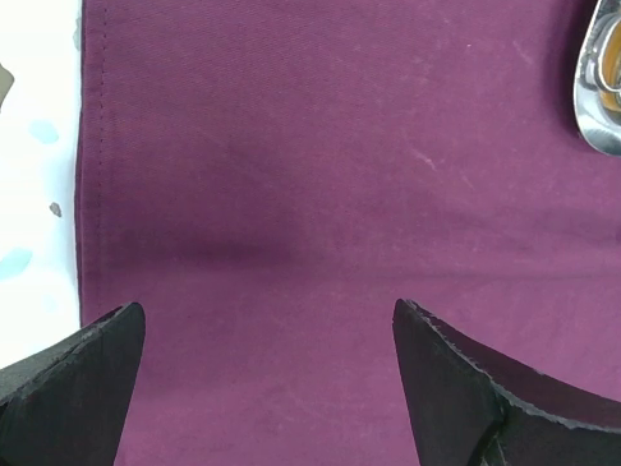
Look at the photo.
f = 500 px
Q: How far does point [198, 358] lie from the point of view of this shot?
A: ~195 mm.
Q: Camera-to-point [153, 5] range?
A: ~144 mm.
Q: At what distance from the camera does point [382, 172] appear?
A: ~188 mm.
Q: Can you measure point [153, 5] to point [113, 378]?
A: ~105 mm.
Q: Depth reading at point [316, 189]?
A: ~182 mm.
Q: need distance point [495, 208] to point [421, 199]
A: ~36 mm.
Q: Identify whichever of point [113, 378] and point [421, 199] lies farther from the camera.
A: Point [421, 199].
